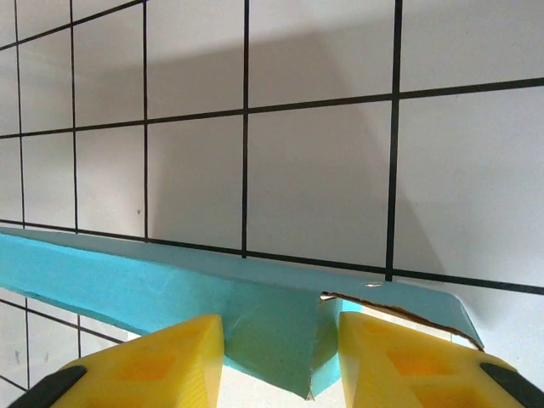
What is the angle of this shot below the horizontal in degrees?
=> 62°
